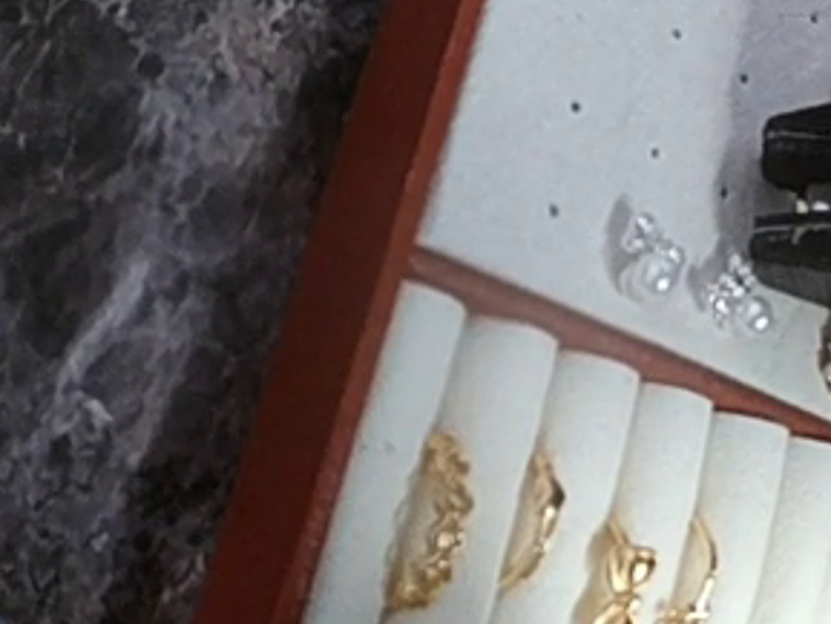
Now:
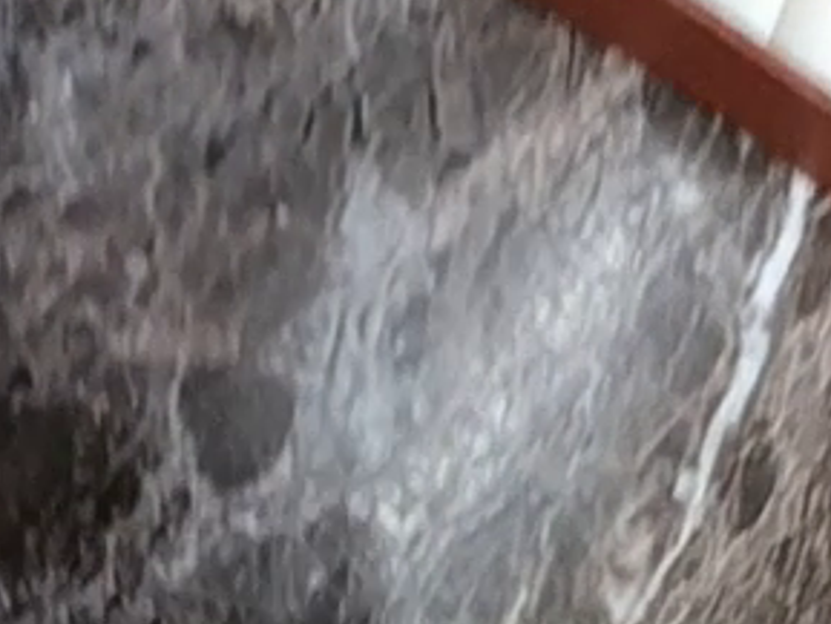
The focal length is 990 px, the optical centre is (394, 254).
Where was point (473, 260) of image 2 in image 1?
out of view
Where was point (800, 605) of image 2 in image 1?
out of view
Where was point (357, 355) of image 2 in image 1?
out of view
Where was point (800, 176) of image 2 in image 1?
hidden
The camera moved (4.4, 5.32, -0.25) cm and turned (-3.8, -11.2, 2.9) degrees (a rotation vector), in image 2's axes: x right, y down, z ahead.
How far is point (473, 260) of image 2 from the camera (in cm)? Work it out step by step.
Same point in image 1: out of view, so can't triangulate
Depth by eye: about 14.0 cm
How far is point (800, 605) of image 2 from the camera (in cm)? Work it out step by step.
Same point in image 1: out of view, so can't triangulate
Depth by eye: about 15.7 cm
